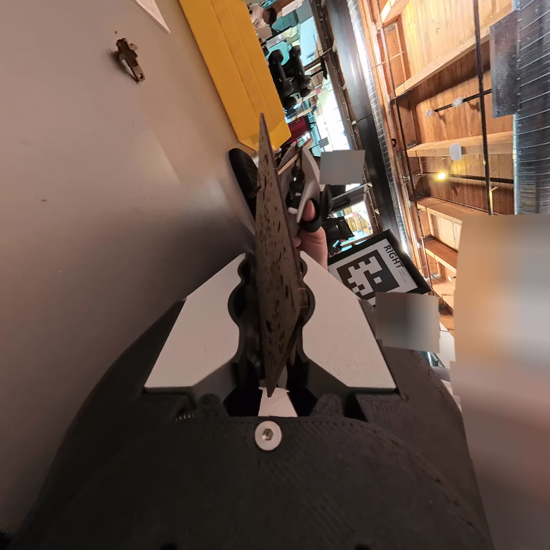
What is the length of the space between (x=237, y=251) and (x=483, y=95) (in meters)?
4.03

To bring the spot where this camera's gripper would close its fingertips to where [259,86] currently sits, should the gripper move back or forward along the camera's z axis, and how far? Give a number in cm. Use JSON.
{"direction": "forward", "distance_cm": 26.8}

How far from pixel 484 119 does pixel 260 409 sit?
4.04 metres

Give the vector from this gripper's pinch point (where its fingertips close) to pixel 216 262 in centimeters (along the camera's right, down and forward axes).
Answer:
(-5.2, 0.3, 5.5)

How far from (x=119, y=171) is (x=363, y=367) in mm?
160

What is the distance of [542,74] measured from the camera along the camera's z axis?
168.1 cm

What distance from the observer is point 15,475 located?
6.1cm

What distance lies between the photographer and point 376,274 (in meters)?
0.77

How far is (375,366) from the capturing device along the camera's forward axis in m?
0.07

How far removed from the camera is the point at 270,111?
1.423 feet

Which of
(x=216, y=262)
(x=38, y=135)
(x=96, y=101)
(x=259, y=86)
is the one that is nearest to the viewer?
(x=38, y=135)

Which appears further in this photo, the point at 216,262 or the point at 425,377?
the point at 216,262

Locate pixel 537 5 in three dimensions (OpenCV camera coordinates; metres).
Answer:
(1.776, -1.818, 1.559)

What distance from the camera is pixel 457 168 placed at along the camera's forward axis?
4.32m

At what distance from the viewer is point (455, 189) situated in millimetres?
4569

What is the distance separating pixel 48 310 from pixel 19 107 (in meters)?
0.09

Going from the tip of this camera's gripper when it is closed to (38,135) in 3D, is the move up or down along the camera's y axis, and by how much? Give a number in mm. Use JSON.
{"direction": "up", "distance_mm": 45}

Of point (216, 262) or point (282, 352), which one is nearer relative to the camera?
point (282, 352)

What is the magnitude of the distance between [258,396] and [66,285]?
0.15 m

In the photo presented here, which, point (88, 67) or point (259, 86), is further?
point (259, 86)

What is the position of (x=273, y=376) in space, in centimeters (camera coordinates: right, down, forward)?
(-0.1, 5.7, 12.9)

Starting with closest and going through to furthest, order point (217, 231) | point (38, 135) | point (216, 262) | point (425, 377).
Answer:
point (425, 377) < point (38, 135) < point (216, 262) < point (217, 231)

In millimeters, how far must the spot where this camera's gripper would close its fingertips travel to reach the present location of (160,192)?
93

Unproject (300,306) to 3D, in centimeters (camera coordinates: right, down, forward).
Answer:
(1.0, 1.2, 8.9)

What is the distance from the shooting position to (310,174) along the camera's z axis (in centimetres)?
25.4

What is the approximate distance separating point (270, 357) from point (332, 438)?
3.52 inches

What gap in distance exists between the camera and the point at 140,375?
6.7 cm
